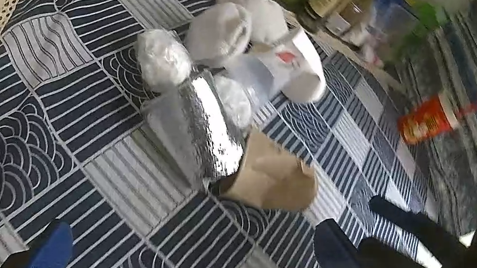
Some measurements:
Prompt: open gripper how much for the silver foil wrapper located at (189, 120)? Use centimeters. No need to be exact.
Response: 5 centimeters.

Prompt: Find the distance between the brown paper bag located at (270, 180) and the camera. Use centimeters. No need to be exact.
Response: 25 centimeters.

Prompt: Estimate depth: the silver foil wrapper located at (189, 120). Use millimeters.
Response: 216 millimeters.

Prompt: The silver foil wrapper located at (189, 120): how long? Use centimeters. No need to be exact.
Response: 8 centimeters.

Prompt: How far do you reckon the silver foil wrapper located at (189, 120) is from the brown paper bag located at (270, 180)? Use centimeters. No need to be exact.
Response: 9 centimeters.

